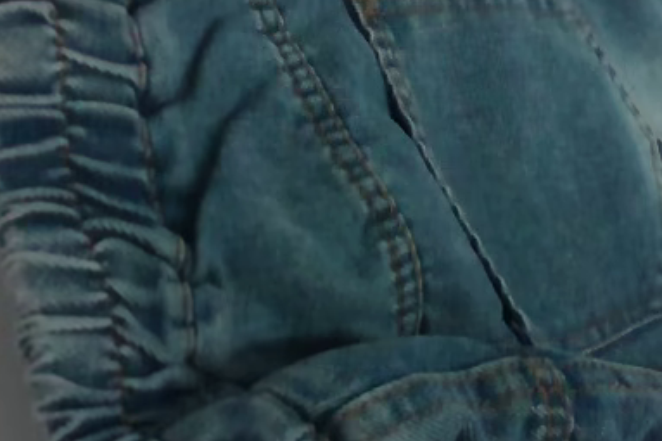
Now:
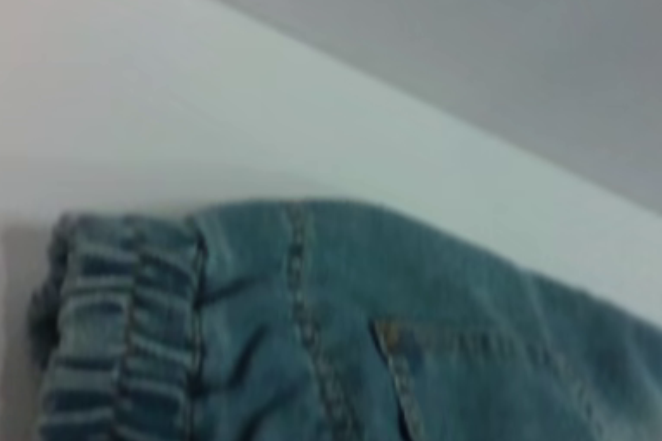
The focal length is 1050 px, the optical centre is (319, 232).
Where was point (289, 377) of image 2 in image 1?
[254, 74]
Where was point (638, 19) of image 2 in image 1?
out of view
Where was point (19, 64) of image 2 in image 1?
out of view
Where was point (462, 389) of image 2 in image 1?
[456, 53]
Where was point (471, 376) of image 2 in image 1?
[465, 37]
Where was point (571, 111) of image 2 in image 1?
out of view
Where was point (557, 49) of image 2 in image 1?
out of view
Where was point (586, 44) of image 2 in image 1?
out of view
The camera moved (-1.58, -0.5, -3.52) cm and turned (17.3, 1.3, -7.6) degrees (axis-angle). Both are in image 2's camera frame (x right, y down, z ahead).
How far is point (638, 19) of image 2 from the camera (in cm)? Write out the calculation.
In image 1: out of view, so can't triangulate
Depth ≈ 45.7 cm
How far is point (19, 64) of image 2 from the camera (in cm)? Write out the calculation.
In image 1: out of view, so can't triangulate
Depth ≈ 35.2 cm
